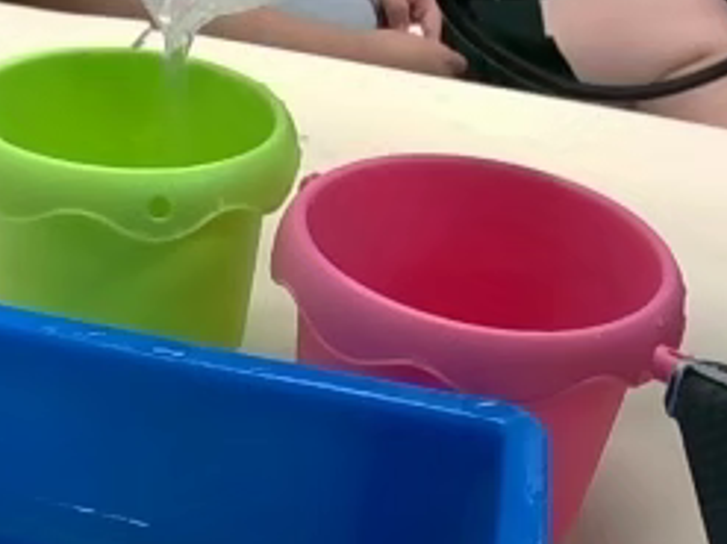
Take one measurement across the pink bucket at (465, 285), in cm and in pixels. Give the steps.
True span ≈ 11.0 cm
Edges: (310, 179), (626, 396)
Span in the image = √((626 - 310)² + (396 - 179)²) = 383 px
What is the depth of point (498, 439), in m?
0.275
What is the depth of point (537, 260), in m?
0.383
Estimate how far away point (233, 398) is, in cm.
28.5
